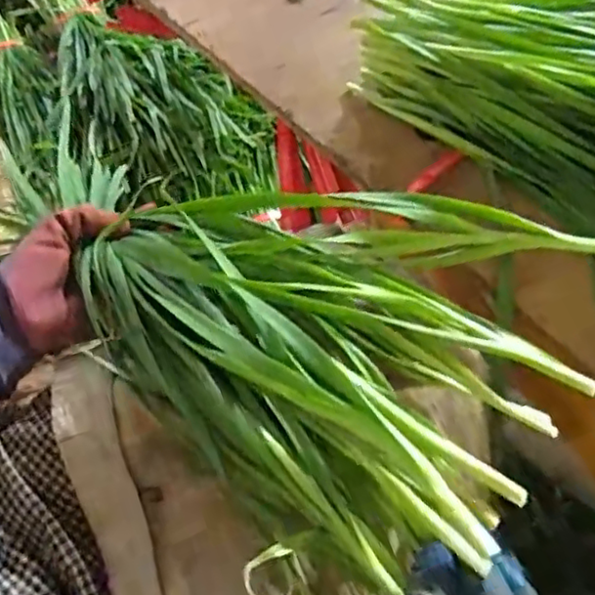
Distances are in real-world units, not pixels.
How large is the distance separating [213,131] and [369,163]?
0.354m

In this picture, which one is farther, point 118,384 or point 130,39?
point 130,39

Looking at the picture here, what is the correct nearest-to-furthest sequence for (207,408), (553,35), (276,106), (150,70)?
(207,408) → (553,35) → (276,106) → (150,70)

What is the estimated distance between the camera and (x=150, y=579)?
14.35 inches

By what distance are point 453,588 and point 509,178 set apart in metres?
0.273

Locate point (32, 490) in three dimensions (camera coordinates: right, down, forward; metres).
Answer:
(-0.156, 0.113, 0.379)

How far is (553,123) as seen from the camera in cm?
41.4

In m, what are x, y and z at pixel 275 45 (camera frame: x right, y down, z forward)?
(-0.020, -0.222, 0.547)

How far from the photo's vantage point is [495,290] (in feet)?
1.387

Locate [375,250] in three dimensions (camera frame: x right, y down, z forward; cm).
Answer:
(4.5, -2.8, 37.2)

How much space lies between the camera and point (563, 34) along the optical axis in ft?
1.376

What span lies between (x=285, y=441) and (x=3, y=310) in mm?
202

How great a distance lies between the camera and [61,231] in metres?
0.426

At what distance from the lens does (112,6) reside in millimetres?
597

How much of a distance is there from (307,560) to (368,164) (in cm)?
27.7

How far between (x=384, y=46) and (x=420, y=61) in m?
0.027

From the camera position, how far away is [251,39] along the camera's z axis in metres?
0.549

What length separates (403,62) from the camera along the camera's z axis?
1.446ft

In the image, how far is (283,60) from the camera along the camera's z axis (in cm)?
53.8

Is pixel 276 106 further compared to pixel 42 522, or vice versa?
pixel 276 106

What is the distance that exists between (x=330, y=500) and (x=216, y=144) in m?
0.573

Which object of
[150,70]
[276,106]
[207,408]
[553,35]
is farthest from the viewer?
[150,70]

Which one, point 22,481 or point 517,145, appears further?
point 517,145
